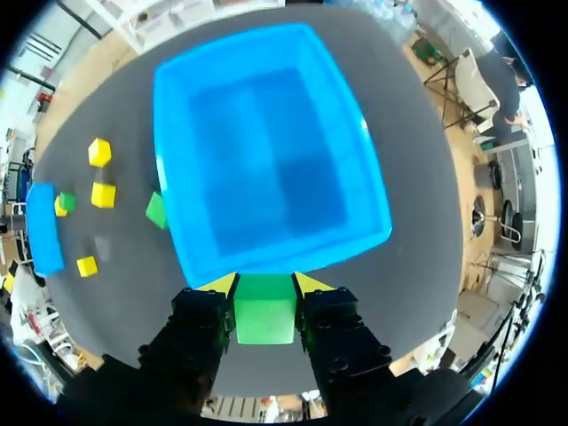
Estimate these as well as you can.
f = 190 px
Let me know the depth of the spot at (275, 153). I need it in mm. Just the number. 198
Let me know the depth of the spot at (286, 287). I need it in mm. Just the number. 100
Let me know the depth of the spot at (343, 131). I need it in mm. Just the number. 154
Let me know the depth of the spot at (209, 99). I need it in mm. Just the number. 198
